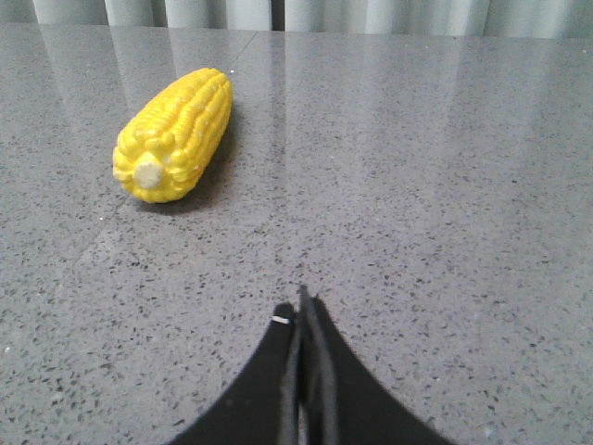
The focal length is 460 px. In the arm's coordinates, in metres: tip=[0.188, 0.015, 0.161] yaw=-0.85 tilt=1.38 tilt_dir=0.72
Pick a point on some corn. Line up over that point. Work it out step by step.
Corn: pixel (174, 134)
Where the gripper would land: below the image
Offset right in the image: about -0.066 m
Offset up in the image: about 0.145 m
Image right, in the arm's axes = (cos(yaw), sin(yaw)) = (cos(-0.85), sin(-0.85)) = (0.660, -0.751)
Image up, in the arm's axes = (-sin(yaw), cos(yaw)) = (0.751, 0.660)
Move = offset right * image right + offset up * image up = -0.066 * (0.660, -0.751) + 0.145 * (0.751, 0.660) = (0.065, 0.145) m
Goal = tip + move = (0.188, 0.015) + (0.065, 0.145) = (0.253, 0.160) m
Distance to move = sqrt(0.065^2 + 0.145^2) = 0.159 m
Lined up before the move (within 0.02 m)? 0.159 >= 0.02, so no
